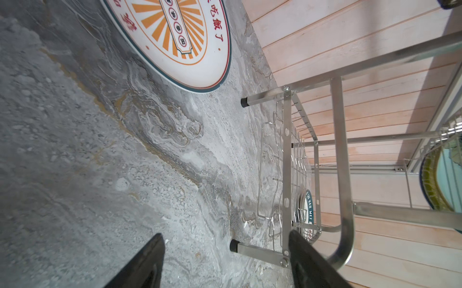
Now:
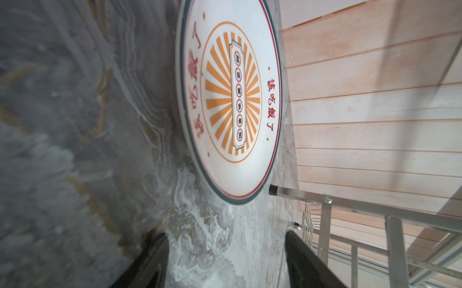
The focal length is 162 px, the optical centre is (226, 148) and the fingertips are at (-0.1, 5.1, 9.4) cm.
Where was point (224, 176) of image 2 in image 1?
[173, 70]
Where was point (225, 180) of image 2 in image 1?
[174, 73]
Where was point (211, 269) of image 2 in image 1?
[187, 147]
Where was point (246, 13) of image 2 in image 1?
out of view
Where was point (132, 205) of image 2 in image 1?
[96, 78]
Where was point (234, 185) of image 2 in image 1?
[187, 79]
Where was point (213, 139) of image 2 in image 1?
[150, 39]
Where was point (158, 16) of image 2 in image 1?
out of view
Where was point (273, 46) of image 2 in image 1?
out of view
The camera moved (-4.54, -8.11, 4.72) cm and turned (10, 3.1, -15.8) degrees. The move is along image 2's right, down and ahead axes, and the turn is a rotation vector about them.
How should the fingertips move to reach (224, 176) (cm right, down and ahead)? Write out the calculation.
Match in image 1: (173, 70)
Lens distortion: small, but non-square pixels can throw off triangulation
Depth ~ 13.3 cm
Right of the camera ~ -0.1 cm
Down from the camera ~ 2.1 cm
From the fingertips = (right, down, depth) - fingertips = (-0.1, 2.1, 13.3) - (-0.1, 5.1, 9.4) = (0.0, -3.0, 3.9) cm
Between the fingers? no
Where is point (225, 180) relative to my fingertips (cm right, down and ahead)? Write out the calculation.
Match in image 1: (174, 73)
Lens distortion: small, but non-square pixels can throw off triangulation
Depth ~ 13.1 cm
Right of the camera = (x - centre x) * depth / focal length = (225 - 226) * 13.1 / 162 = -0.1 cm
Down from the camera = (y - centre y) * depth / focal length = (180 - 148) * 13.1 / 162 = 2.6 cm
From the fingertips = (right, down, depth) - fingertips = (-0.1, 2.6, 13.1) - (-0.1, 5.1, 9.4) = (0.0, -2.5, 3.7) cm
Between the fingers? no
